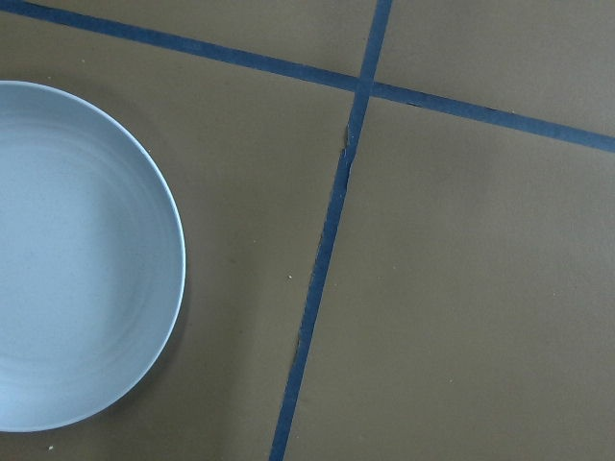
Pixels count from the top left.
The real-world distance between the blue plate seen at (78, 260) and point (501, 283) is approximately 29.7 cm.
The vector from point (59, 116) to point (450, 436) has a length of 35.0 cm.
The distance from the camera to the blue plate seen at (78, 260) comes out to 30.7 cm.
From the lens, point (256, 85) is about 30.7 cm away.
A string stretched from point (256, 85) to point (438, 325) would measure 21.2 cm.
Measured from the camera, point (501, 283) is 31.5 cm away.
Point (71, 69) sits 30.7 cm from the camera.
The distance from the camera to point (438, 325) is 31.7 cm.
